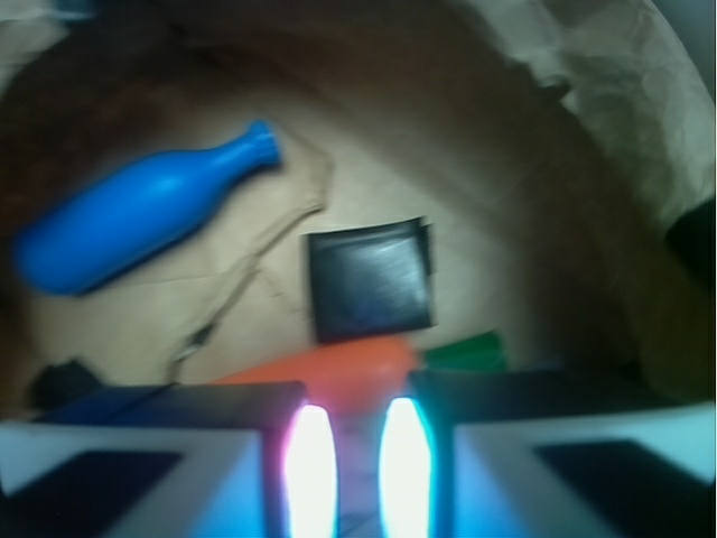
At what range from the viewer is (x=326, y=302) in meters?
0.15

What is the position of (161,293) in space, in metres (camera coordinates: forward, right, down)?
(0.158, -0.077, 0.008)

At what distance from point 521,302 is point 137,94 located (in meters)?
0.19

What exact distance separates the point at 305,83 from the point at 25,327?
0.552 feet

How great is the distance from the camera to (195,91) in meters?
0.16

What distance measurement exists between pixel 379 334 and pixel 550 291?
74mm

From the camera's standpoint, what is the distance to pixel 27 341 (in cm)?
15.8

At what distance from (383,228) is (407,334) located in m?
0.04

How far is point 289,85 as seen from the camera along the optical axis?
158mm

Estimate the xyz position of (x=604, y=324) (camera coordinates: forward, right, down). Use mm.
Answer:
(149, 111, 21)

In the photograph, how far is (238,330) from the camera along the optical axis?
15.5cm

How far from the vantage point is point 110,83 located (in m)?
0.15

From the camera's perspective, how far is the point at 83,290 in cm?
15.8

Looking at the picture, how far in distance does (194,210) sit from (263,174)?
1.30 inches

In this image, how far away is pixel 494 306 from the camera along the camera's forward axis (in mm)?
152

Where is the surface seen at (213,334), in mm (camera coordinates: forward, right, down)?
(155, -54, 25)

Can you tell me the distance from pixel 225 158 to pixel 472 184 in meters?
0.10

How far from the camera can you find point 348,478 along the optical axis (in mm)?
153
